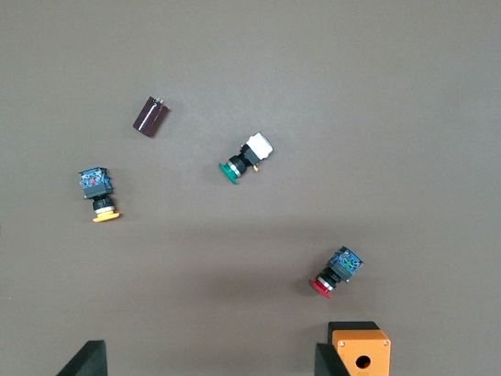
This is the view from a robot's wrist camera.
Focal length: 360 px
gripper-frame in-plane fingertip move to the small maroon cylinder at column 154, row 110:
left 10 cm, then up 18 cm
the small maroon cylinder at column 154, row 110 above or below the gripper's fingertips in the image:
above
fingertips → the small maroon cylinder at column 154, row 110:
42 cm
